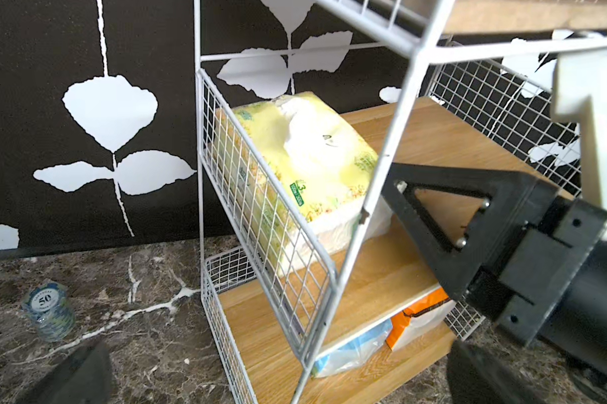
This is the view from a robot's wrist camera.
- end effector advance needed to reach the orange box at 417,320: 21.2 centimeters
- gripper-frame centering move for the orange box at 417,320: 15.4 centimeters to the right and 23.5 centimeters down
